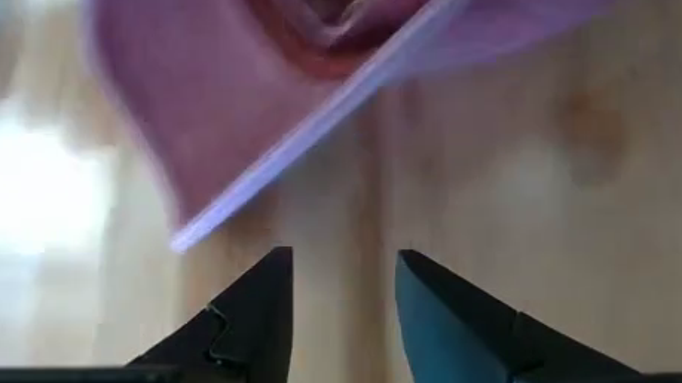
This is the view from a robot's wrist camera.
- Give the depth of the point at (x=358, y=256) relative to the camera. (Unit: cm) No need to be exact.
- Roughly 17cm from the viewpoint.
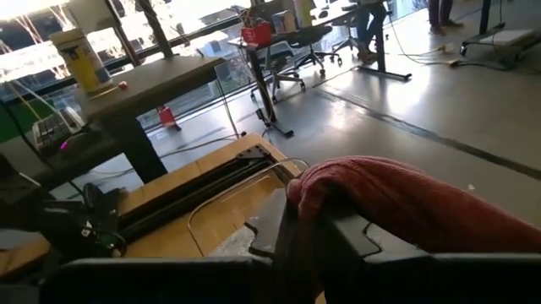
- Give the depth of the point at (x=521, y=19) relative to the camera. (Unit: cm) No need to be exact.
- Roughly 274cm from the viewpoint.
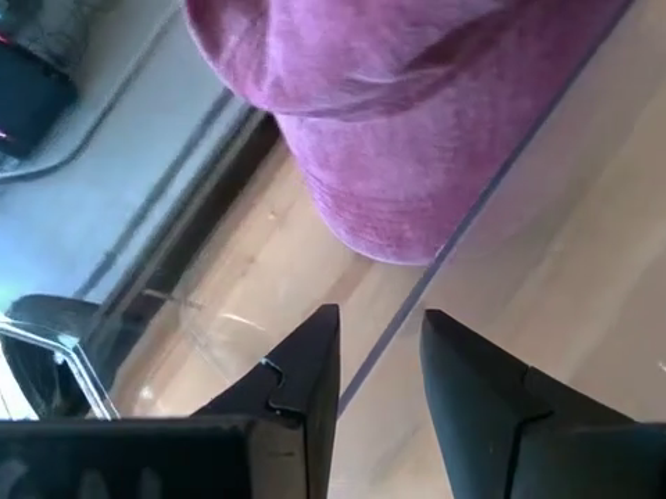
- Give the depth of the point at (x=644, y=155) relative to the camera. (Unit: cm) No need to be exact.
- Roughly 16cm from the viewpoint.
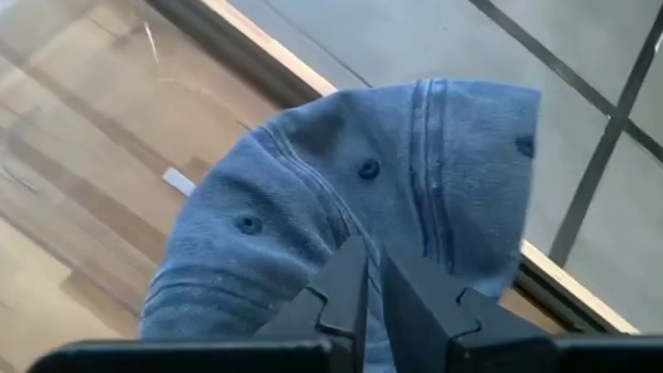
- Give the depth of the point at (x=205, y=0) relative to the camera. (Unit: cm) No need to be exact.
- Roughly 30cm from the viewpoint.
